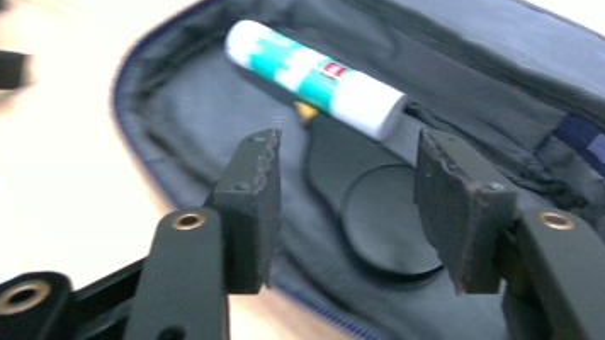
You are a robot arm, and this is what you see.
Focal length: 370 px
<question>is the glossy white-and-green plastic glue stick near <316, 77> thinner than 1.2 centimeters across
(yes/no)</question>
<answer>No.</answer>
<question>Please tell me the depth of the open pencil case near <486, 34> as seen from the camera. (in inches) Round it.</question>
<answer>6 inches.</answer>
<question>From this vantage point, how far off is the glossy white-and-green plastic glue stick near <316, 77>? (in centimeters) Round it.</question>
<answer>18 centimeters.</answer>
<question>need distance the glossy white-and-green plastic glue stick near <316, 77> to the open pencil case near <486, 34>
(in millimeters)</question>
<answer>79 millimeters.</answer>
